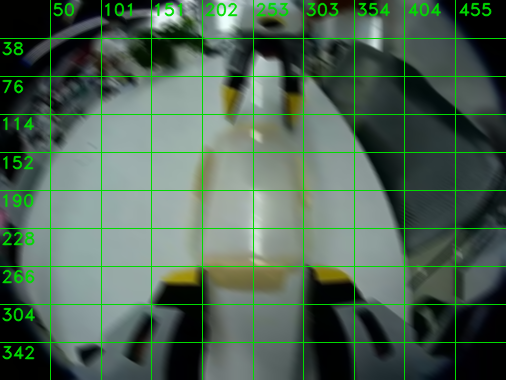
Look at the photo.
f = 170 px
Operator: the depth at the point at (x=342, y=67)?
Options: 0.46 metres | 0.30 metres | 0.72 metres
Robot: 0.30 metres
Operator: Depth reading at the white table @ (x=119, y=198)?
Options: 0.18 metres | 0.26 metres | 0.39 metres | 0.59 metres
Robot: 0.18 metres
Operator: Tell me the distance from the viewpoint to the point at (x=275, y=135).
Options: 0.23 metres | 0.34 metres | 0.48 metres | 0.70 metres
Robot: 0.23 metres
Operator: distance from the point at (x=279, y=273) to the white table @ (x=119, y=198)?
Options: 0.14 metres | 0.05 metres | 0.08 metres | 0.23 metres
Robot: 0.23 metres
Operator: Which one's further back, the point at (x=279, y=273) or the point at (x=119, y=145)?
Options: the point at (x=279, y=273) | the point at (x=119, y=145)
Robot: the point at (x=119, y=145)
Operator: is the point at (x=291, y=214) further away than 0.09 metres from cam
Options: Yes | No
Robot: Yes
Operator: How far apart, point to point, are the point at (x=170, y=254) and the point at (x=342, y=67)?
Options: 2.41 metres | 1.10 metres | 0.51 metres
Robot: 0.51 metres
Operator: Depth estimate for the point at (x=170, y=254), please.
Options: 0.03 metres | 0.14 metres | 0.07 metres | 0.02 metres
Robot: 0.14 metres
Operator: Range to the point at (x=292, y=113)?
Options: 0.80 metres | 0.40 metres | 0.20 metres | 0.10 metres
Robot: 0.20 metres
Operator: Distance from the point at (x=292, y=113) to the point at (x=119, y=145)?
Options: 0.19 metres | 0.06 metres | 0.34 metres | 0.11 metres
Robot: 0.34 metres
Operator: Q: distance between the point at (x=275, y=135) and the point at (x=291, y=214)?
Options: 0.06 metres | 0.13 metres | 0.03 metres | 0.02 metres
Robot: 0.13 metres
